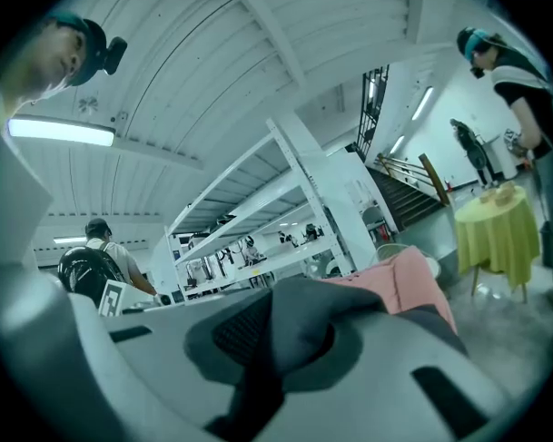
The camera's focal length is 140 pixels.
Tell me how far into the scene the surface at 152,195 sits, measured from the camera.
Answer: Approximately 2.121 metres
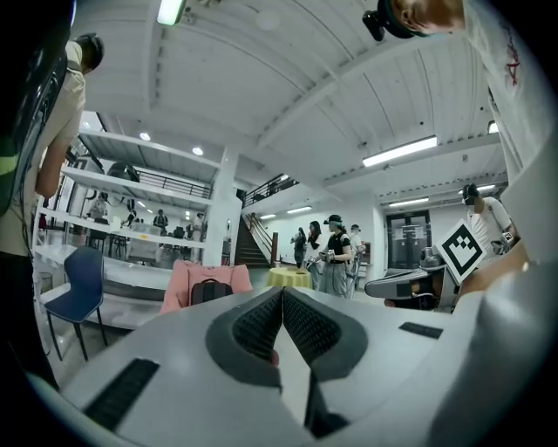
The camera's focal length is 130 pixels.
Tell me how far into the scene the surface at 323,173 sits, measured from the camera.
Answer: Approximately 3.043 metres
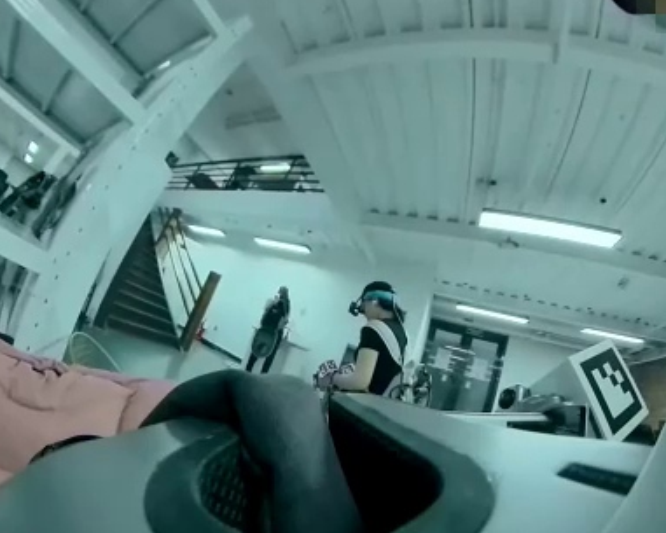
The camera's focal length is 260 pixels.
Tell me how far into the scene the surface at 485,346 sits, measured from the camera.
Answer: Approximately 5.265 metres
